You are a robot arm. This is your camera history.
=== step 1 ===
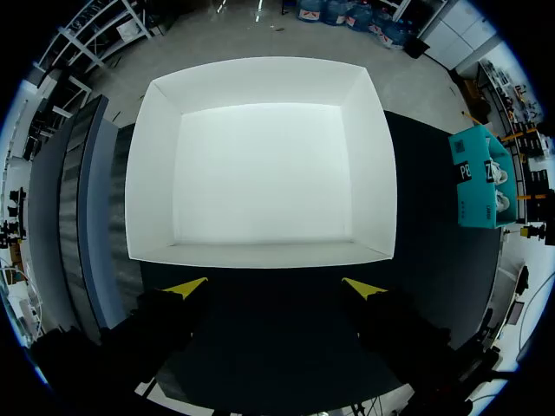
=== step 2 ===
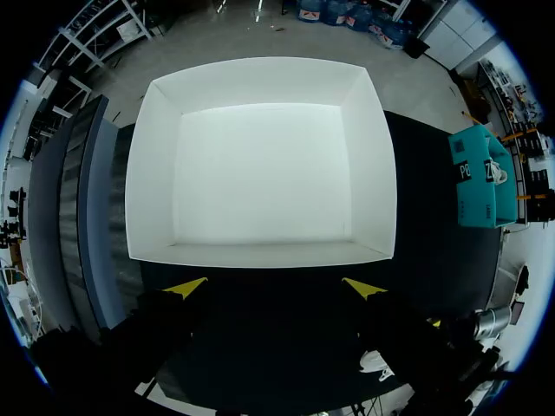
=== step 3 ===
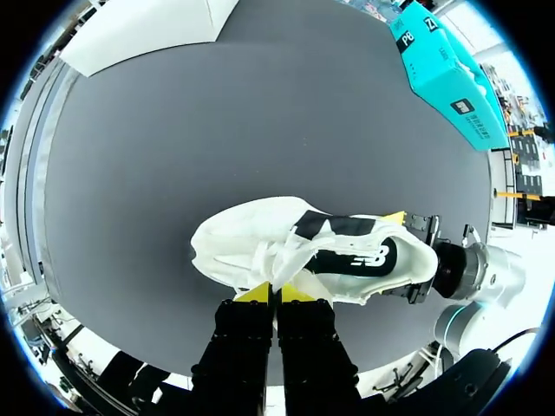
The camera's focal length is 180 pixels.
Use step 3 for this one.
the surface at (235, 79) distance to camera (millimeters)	215
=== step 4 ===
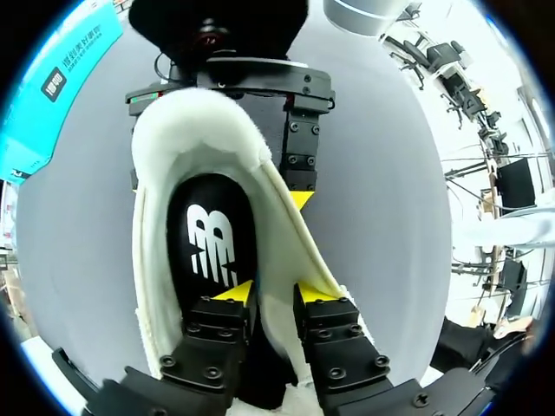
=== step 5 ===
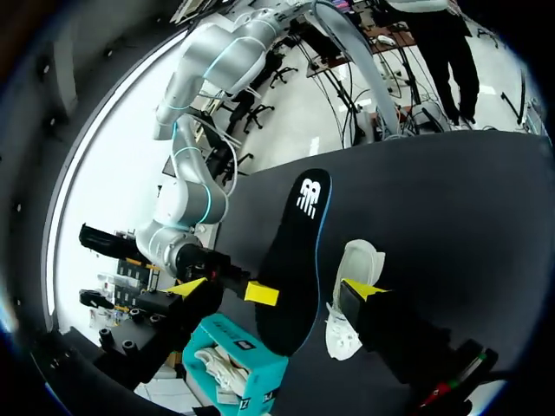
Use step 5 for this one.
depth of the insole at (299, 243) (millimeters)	224
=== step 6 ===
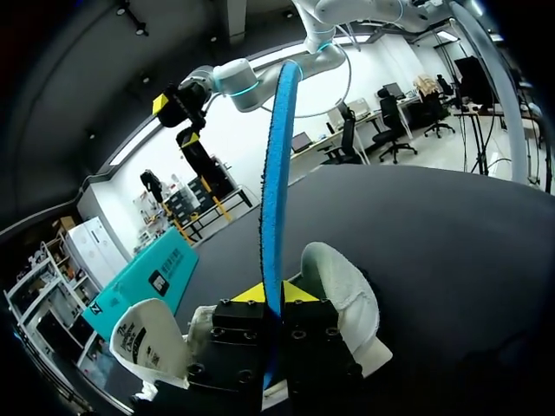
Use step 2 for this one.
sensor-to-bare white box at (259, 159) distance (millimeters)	346
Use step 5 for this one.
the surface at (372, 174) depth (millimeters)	469
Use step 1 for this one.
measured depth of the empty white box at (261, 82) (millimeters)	275
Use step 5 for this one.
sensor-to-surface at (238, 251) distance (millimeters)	763
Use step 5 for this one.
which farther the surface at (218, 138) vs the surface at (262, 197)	surface at (218, 138)
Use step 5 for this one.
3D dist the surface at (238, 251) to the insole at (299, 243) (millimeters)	587
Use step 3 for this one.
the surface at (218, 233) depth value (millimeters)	184
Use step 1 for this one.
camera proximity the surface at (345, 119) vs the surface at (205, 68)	surface at (205, 68)
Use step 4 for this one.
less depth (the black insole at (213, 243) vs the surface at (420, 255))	black insole at (213, 243)
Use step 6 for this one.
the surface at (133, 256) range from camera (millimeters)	2555
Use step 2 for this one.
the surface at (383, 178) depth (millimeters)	229
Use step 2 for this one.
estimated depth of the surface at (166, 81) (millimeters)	218
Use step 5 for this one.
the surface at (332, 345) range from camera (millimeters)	324
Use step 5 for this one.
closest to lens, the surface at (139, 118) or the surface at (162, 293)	surface at (162, 293)
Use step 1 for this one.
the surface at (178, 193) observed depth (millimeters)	344
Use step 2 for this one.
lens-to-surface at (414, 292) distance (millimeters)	351
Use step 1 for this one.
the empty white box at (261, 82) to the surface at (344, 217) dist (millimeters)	307
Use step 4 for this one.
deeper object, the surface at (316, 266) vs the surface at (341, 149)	surface at (341, 149)
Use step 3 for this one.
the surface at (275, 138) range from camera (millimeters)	230
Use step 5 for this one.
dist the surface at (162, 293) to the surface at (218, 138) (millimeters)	2454
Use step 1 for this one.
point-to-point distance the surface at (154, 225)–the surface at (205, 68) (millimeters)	286
